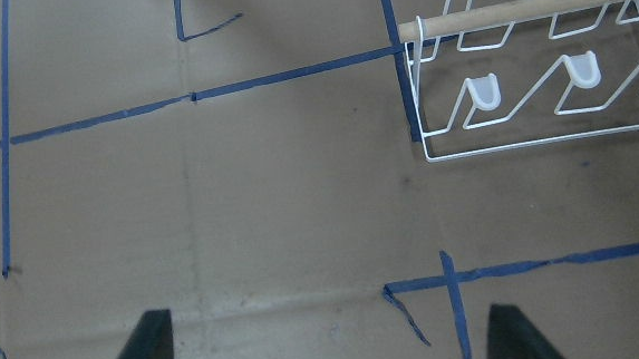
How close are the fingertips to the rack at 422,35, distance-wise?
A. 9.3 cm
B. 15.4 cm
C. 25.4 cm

C

